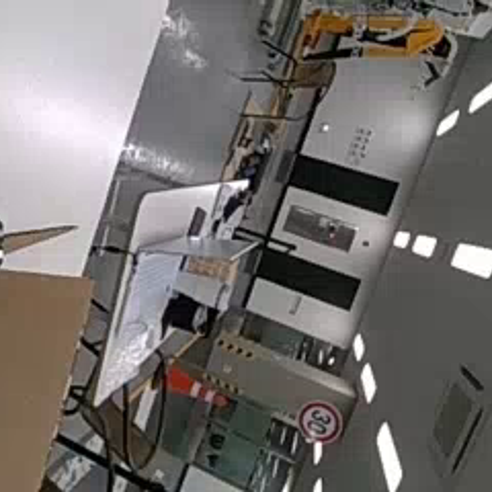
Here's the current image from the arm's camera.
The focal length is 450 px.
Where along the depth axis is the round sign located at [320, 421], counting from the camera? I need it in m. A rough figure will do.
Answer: The round sign located at [320, 421] sits about 4.61 m away.
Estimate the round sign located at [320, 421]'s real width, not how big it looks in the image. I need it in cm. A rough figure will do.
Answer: Just about 42 cm.
